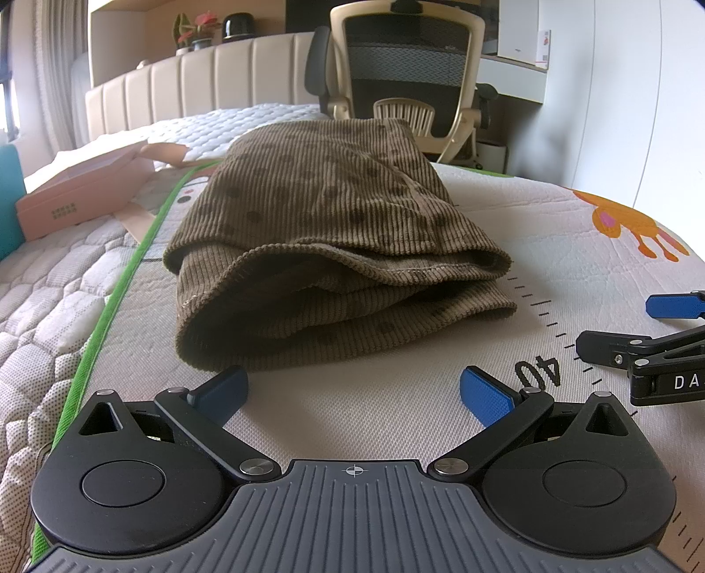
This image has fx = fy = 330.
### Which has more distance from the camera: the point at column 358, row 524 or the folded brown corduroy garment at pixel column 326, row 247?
Depth comparison of the folded brown corduroy garment at pixel column 326, row 247 and the point at column 358, row 524: the farther is the folded brown corduroy garment at pixel column 326, row 247.

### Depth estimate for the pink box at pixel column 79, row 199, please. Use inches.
In camera coordinates, the pink box at pixel column 79, row 199 has a depth of 11.7 in.

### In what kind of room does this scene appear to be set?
A bedroom.

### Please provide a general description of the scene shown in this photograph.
A brown corduroy garment with darker spots lies folded on a pale mat with green edging, which rests on a quilted bed. A black gripper with blue pads is in the foreground, and part of another similar device is visible at the right edge. An office chair, a padded headboard and a pink box can be seen further back.

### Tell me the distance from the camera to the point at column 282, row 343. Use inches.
The distance between the lens and the point at column 282, row 343 is 6.6 in.

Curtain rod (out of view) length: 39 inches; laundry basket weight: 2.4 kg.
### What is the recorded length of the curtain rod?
The recorded length of the curtain rod is 39 inches.

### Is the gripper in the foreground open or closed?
It is open.

